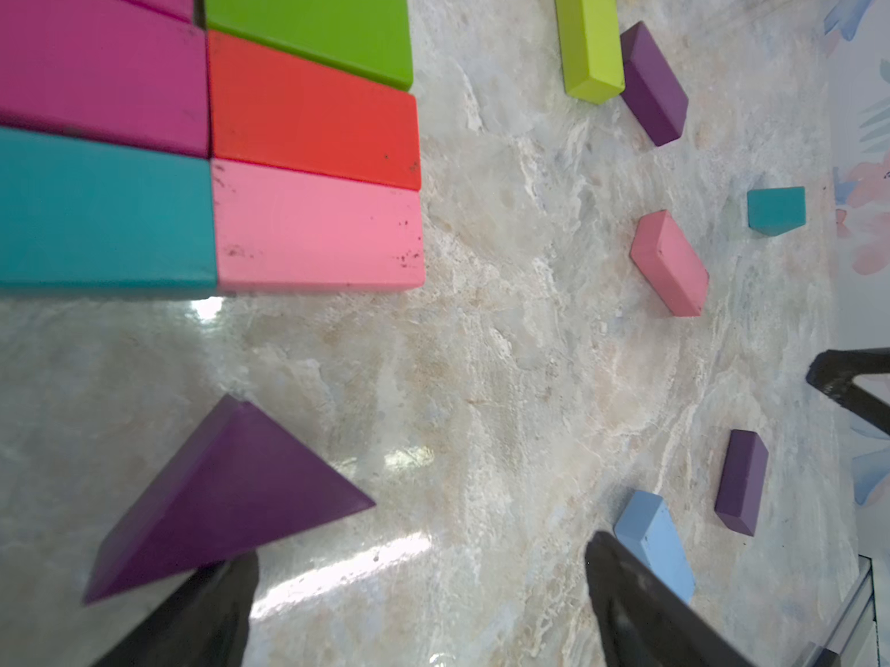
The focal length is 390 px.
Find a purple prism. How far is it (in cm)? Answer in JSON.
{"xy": [653, 94], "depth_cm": 21.5}
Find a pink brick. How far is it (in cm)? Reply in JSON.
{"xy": [665, 257], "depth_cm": 21.1}
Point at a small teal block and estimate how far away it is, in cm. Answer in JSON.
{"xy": [4, 207], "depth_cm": 7.3}
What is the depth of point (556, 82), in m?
0.190
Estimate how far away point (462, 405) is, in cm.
15.0
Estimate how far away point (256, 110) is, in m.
0.099
